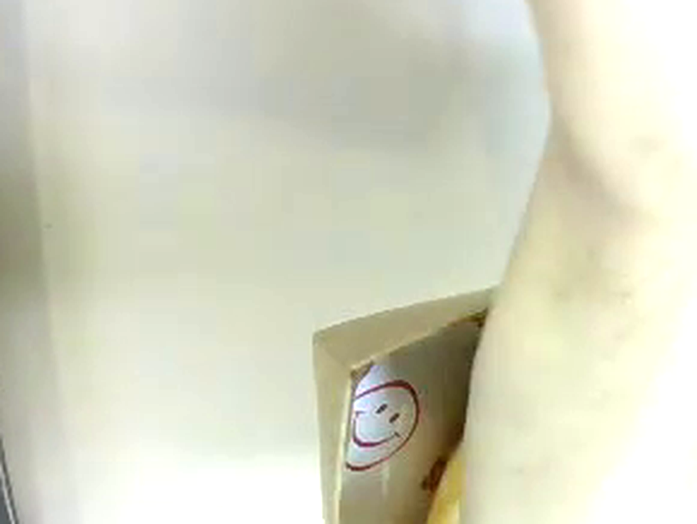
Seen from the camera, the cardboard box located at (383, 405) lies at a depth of 13 centimetres.
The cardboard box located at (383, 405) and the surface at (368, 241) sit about 18 centimetres from each other.
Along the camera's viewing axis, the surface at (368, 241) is 31 centimetres out.
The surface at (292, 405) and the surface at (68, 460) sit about 9 centimetres from each other.
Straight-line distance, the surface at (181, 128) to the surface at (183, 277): 5 centimetres.
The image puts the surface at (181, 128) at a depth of 29 centimetres.
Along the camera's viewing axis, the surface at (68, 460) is 33 centimetres out.
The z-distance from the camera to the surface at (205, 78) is 29 centimetres.
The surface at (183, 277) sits 31 centimetres from the camera.
